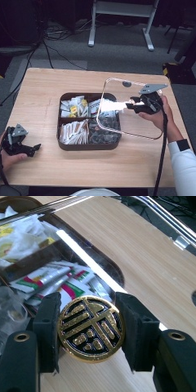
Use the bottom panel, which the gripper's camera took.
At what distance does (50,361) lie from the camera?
72 mm

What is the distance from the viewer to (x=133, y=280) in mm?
322

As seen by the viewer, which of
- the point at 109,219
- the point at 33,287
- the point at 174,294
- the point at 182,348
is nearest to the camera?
the point at 182,348

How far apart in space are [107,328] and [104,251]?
27.7cm

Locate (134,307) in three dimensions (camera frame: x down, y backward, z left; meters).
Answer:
(0.006, -0.087, -0.016)

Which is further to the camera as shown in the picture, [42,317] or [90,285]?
[90,285]

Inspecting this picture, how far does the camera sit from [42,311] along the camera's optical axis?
7.9 centimetres

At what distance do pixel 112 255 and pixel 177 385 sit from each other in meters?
0.30

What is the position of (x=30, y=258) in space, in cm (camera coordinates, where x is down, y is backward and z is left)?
(-5.0, -24.2, 9.5)

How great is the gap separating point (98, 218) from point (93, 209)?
0.107 feet

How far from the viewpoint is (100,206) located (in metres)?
0.42

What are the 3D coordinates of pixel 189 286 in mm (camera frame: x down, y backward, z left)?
(-13, -340, -158)

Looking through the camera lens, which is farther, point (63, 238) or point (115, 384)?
point (63, 238)

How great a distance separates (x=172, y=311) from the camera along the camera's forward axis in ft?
1.00

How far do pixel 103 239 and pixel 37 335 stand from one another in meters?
0.32

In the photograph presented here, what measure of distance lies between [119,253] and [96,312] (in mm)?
277

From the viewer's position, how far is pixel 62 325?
8.7 centimetres

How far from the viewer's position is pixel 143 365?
80mm

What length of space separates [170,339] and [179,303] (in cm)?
26.6

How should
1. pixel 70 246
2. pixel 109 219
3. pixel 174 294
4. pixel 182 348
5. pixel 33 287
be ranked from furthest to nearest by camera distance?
pixel 109 219
pixel 174 294
pixel 70 246
pixel 33 287
pixel 182 348

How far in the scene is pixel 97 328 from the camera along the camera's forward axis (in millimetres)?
88

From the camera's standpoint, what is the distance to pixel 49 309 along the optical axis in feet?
0.27

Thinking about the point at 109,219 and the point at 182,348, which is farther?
the point at 109,219
